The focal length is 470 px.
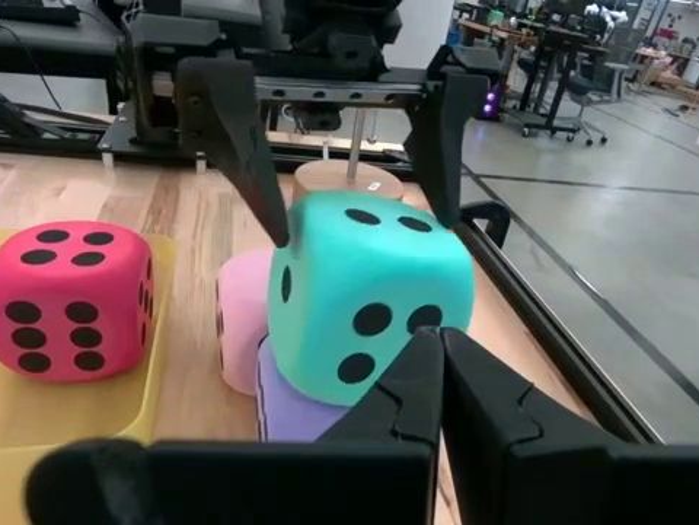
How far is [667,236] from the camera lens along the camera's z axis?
111.23 inches

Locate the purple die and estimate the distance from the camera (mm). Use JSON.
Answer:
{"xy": [309, 411], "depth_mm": 227}

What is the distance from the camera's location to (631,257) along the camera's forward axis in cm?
251.9

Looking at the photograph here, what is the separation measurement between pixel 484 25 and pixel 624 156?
75.63 inches

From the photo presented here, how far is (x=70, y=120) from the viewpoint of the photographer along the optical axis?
68.0 cm

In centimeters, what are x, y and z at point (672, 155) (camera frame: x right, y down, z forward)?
(329.0, -109.3, 450.7)

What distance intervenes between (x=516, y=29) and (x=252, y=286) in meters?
5.020

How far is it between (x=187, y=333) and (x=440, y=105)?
0.257 meters

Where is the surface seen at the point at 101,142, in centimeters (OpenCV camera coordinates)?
(-30.2, -14.7, 61.0)

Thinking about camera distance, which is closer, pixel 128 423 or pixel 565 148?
pixel 128 423

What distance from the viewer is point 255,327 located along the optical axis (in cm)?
29.1

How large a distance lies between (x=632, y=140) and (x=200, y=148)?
5.547 m

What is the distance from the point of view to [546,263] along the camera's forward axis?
2319mm

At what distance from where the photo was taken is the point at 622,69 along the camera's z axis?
4.636 metres

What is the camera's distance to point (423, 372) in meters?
0.079

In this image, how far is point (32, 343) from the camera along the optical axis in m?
0.297

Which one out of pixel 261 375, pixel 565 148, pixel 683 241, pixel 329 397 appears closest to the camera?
pixel 329 397

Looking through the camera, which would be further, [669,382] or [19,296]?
[669,382]
